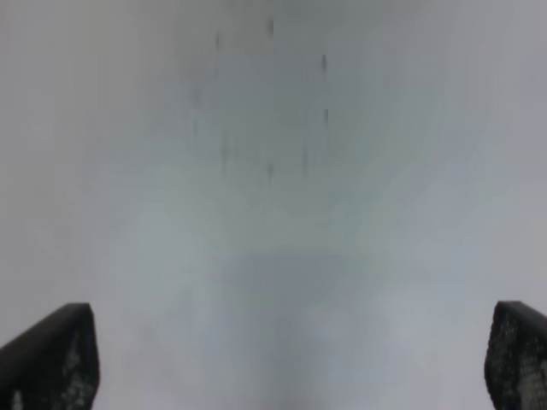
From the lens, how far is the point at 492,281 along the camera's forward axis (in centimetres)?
26.8

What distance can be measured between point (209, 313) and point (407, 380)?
0.110 meters

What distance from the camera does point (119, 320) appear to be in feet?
0.898

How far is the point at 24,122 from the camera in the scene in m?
0.250

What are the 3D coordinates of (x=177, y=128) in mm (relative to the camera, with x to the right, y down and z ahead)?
(-48, -38, 256)

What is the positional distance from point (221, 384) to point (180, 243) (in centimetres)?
8.0

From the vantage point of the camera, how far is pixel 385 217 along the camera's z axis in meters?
0.262

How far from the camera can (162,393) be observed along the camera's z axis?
0.281 metres

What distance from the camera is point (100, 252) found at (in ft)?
0.880

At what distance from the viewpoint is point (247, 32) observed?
0.246 meters

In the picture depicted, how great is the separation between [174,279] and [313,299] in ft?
0.238

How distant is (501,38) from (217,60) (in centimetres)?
13.3

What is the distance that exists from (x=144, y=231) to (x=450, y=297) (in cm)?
16.1

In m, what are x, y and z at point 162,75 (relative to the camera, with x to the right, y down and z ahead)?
(-0.054, -0.062, 0.249)

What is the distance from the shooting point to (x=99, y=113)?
25.1cm

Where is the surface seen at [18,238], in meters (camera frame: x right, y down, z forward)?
(-0.130, 0.017, 0.265)

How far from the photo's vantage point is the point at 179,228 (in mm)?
265

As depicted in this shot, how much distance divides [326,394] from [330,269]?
0.226 feet
